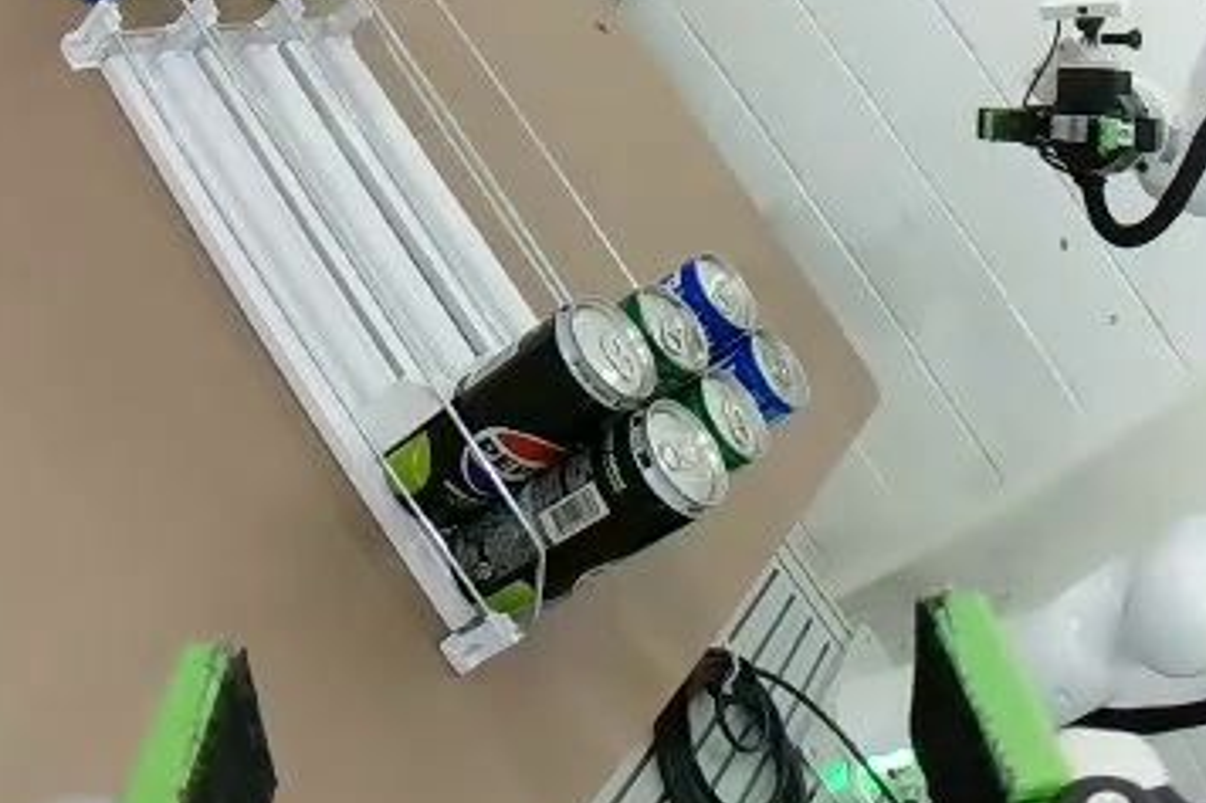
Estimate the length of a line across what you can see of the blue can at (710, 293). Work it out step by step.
Physical span ≈ 5.0 cm
Edge pixels: (689, 264), (743, 337)
Span in the image = √((743 - 689)² + (337 - 264)²) = 91 px
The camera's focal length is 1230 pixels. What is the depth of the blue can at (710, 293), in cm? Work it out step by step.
Distance = focal length · physical span / span in the image = 1230 · 5.0 / 91 = 67.6 cm
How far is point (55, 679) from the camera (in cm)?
40.4
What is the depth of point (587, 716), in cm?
61.7
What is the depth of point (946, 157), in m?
2.069
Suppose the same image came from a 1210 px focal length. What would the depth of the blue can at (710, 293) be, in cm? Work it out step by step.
Distance = focal length · physical span / span in the image = 1210 · 5.0 / 91 = 66.5 cm
